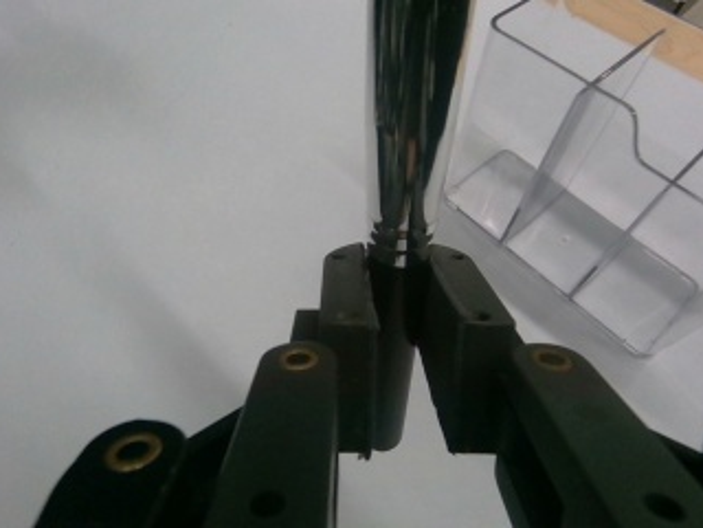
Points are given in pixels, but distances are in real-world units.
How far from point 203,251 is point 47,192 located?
0.098 metres

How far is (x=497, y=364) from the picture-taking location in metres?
0.076

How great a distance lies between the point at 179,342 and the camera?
215 mm

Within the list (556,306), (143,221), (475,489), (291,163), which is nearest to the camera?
(475,489)

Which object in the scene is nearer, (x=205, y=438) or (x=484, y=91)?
(x=205, y=438)

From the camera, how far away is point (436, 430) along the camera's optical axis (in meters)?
0.199

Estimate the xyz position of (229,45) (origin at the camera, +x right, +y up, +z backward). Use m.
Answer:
(-0.084, 0.151, -0.329)

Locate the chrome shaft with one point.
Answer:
[409,122]

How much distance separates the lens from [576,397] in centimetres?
6.3

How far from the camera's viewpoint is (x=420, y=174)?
8.3cm

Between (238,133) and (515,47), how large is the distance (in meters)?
0.170

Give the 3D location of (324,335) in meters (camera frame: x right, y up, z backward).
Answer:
(-0.004, -0.012, -0.078)

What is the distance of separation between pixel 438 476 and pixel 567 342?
8.7cm

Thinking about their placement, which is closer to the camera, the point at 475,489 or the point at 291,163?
the point at 475,489

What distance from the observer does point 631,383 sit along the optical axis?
211mm

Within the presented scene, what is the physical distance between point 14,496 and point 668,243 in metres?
0.262

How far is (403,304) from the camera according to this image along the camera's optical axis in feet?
0.322

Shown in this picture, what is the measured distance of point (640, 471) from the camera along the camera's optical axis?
5.1 centimetres
